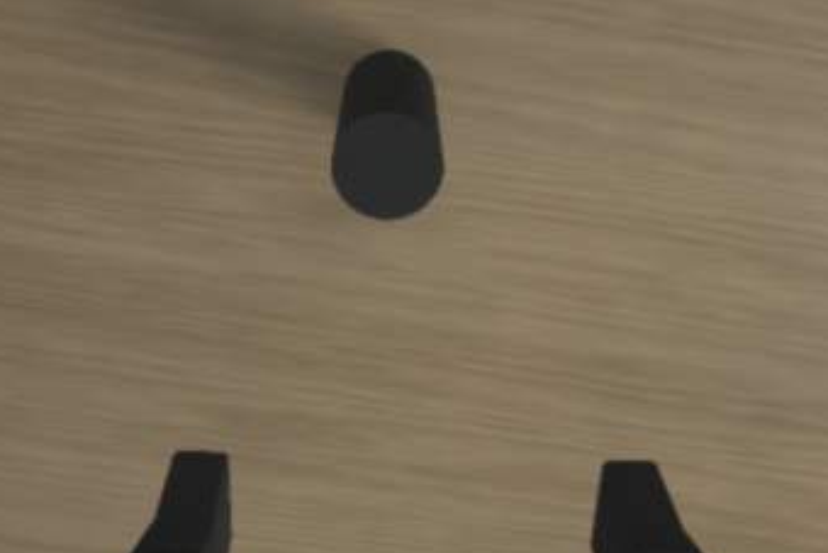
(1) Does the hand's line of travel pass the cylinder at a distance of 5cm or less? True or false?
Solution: True
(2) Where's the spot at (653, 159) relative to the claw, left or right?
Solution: right
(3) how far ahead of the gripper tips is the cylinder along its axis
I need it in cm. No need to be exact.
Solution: 12
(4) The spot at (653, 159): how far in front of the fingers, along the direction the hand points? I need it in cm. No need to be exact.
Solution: 19
